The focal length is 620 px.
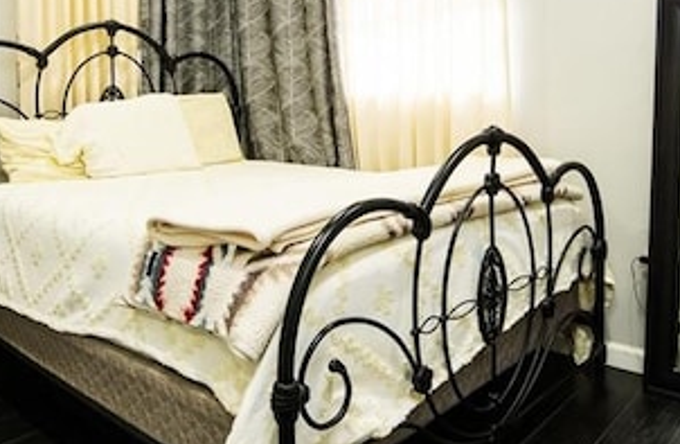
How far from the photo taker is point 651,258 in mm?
2498

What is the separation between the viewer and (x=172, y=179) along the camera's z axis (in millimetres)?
2712

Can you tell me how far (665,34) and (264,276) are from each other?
1894mm

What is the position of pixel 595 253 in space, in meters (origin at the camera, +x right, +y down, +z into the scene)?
(0.99, 0.10, 2.52)

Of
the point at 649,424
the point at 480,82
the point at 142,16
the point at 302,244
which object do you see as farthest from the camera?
the point at 142,16

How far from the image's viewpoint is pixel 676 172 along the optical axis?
239 cm

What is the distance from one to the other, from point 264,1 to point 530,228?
7.00 ft

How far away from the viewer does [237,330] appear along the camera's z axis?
1.31 metres

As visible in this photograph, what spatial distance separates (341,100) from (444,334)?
1.77 metres

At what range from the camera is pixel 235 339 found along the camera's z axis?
132 cm

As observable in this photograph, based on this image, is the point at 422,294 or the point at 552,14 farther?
the point at 552,14

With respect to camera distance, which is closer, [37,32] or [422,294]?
[422,294]

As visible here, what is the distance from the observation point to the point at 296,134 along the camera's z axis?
3432mm

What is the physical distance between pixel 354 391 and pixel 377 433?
11 cm

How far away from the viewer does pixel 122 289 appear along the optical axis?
5.50 feet

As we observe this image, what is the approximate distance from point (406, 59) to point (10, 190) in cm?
185

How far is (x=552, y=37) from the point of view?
2.64 m

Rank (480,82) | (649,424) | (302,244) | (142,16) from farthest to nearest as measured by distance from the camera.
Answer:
(142,16) → (480,82) → (649,424) → (302,244)

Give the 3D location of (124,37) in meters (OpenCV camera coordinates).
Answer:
(-1.19, -1.02, 3.27)

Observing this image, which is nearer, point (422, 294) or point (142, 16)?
point (422, 294)

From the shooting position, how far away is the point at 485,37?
107 inches

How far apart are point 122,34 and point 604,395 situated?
283 cm

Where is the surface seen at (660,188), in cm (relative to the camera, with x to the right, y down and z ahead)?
(120, -14, 242)
